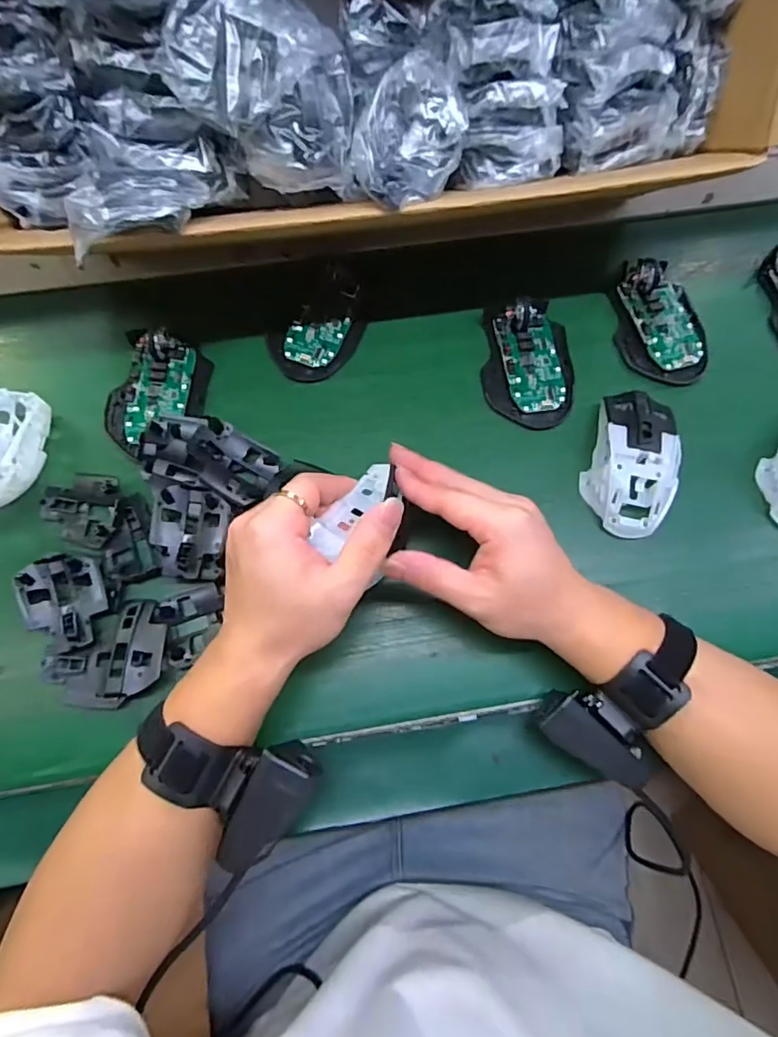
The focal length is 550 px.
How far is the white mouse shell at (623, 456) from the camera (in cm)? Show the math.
Edges: (630, 391), (630, 540)
Real span ≈ 11.3 cm
Span in pixels = 540 - 391 = 149 px
Depth = focal length × real span / span in pixels = 550 × 11.3 / 149 = 41.7 cm
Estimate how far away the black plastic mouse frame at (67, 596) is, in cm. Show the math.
Edges: (16, 599), (109, 599)
Real span ≈ 6.5 cm
Span in pixels = 109 - 16 = 93 px
Depth = focal length × real span / span in pixels = 550 × 6.5 / 93 = 38.4 cm
